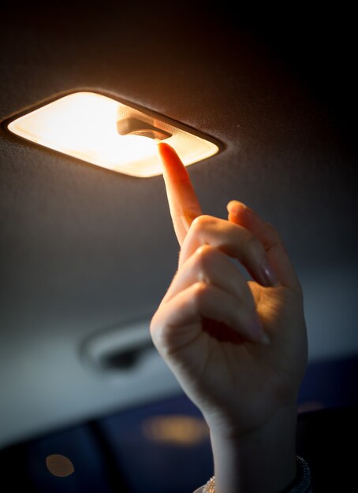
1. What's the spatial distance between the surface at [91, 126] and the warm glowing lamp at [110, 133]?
0.6 inches
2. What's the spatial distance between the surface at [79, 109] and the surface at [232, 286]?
4.9 inches
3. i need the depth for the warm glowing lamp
16.8 inches
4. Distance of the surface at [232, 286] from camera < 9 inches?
no
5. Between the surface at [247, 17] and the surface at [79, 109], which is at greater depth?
the surface at [79, 109]
